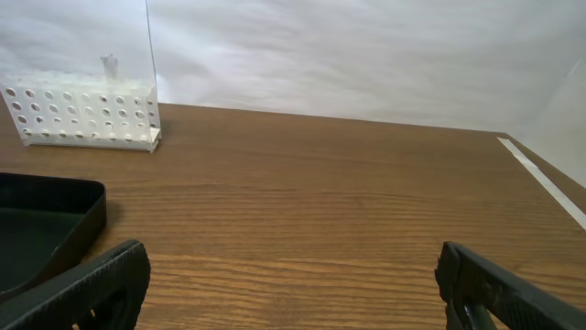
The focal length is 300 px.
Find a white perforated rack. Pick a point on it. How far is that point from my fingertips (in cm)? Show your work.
Where the fingertips would meet: at (294, 256), depth ≈ 9.8 cm
White perforated rack: at (71, 109), depth ≈ 41.0 cm
Forward = object depth - fingertip depth = 41.0 - 9.8 = 31.2 cm
Right of the fingertips ≈ -30.7 cm
Down from the fingertips ≈ -11.0 cm
Distance = √(forward² + right² + down²) = √(31.2² + (-30.7)² + (-11.0)²) = 45.1 cm
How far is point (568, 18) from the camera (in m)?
0.546
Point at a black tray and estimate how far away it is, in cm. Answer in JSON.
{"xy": [51, 206], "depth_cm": 32.0}
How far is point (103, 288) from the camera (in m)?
0.075
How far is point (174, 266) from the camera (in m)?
0.286
